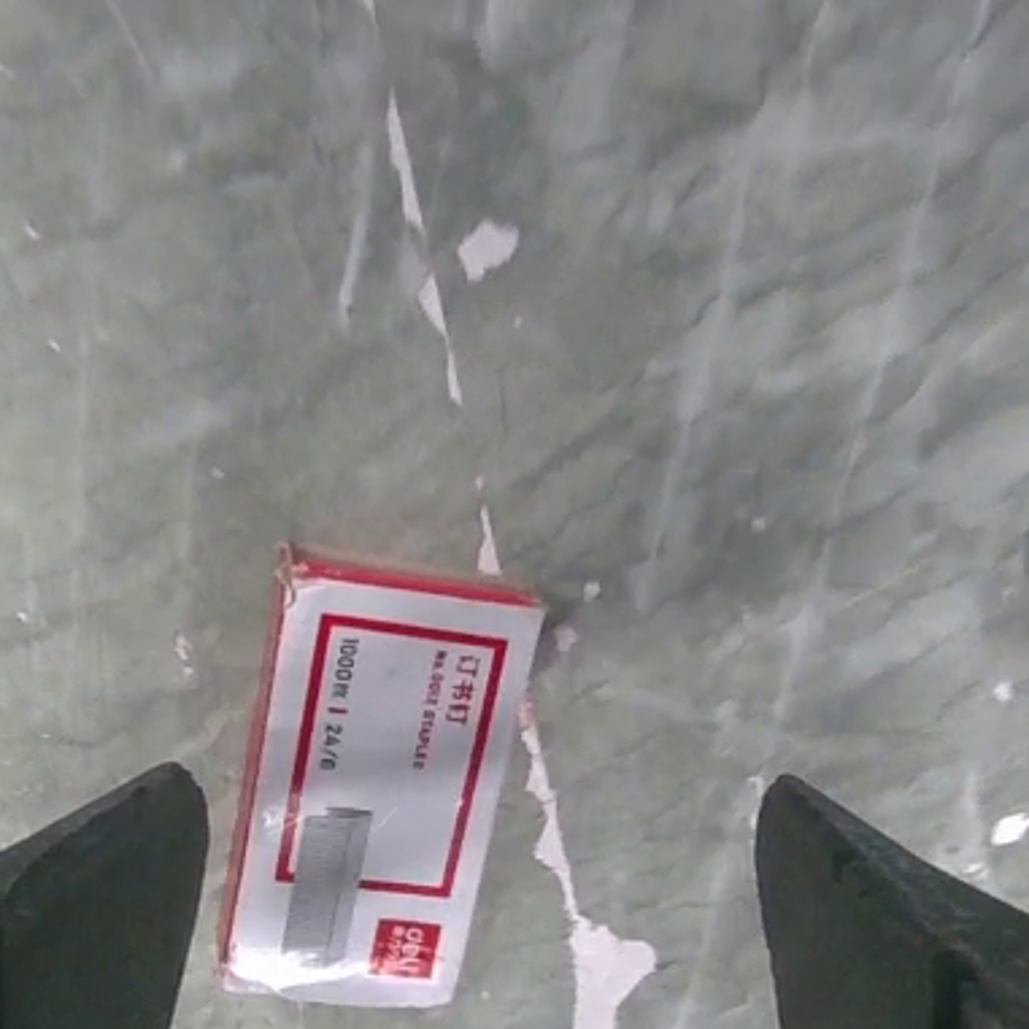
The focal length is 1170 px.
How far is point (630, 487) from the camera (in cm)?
18.1
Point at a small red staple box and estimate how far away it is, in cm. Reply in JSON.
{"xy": [376, 776], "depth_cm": 17.3}
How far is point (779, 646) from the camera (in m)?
0.196
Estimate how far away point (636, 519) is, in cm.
18.3
